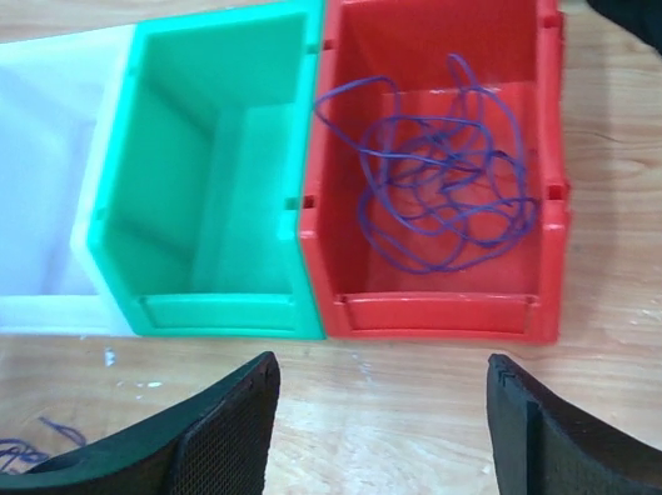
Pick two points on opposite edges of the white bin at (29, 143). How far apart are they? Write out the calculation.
Real size ~ 18.4 cm
Edges: (24, 332), (26, 41)
Size in pixels = sqrt((26 - 24)**2 + (332 - 41)**2) = 291 px
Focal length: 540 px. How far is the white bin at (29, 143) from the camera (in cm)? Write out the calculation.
Depth = focal length * real size / size in pixels = 540 * 18.4 / 291 = 34.1 cm
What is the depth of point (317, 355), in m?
0.320
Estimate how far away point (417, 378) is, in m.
0.302
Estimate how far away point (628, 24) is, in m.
0.324
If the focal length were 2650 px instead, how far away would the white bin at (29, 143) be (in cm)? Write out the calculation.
Depth = focal length * real size / size in pixels = 2650 * 18.4 / 291 = 167.6 cm
